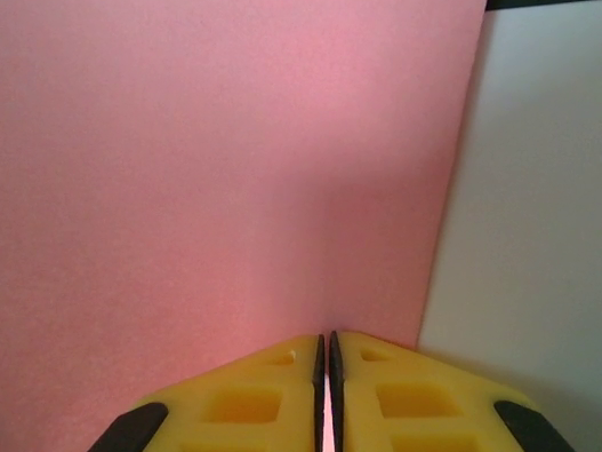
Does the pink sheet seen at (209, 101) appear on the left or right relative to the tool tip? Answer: left
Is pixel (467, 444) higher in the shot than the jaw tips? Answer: no
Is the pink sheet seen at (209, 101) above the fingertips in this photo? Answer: yes
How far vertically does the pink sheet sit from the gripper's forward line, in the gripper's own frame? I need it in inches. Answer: 1.9 up
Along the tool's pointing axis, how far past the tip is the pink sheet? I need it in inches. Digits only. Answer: 0.9
